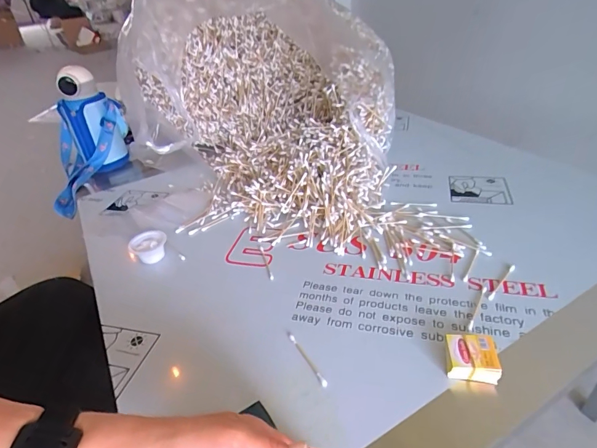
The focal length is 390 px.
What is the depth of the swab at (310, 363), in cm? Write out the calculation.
Edges: (286, 332), (327, 387)
Physical size ≈ 7.2 cm
Apparent size = √((327 − 286)² + (387 − 332)²) = 69 px
Depth = focal length × physical size ÷ apparent size = 390 × 7.2 ÷ 69 = 40.7 cm
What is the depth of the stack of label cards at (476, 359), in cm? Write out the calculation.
Edges: (446, 364), (501, 364)
Physical size ≈ 5.5 cm
Apparent size = 501 − 446 = 55 px
Depth = focal length × physical size ÷ apparent size = 390 × 5.5 ÷ 55 = 39.0 cm
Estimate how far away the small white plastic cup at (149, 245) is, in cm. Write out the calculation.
Edges: (128, 247), (164, 247)
Physical size ≈ 5.5 cm
Apparent size = 164 − 128 = 36 px
Depth = focal length × physical size ÷ apparent size = 390 × 5.5 ÷ 36 = 59.6 cm
